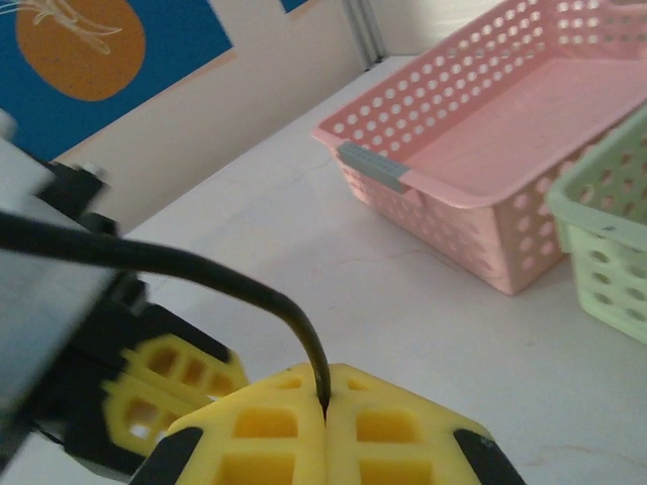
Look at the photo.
Please tell me the depth of the pink basket near (x=505, y=152) as seen from the camera. In mm, please. Digits only.
337

Find the depth of point (x=383, y=299). In mm, please. Digits only.
280

Please give distance of point (x=338, y=74) from the pink basket near (x=505, y=152). In mm, please. Digits only.
497

Does the gap between the lens and point (x=84, y=427) exceed 95 mm? (yes/no)
yes

Distance of point (x=82, y=162) from camera < 800 mm? (yes/no)
yes

Between point (x=69, y=361) and point (x=616, y=212), how much farther out is the latter? In mm, please. Digits only.
68

In this picture, how far from the camera is point (x=244, y=323)? In mm, please. Digits only.
325

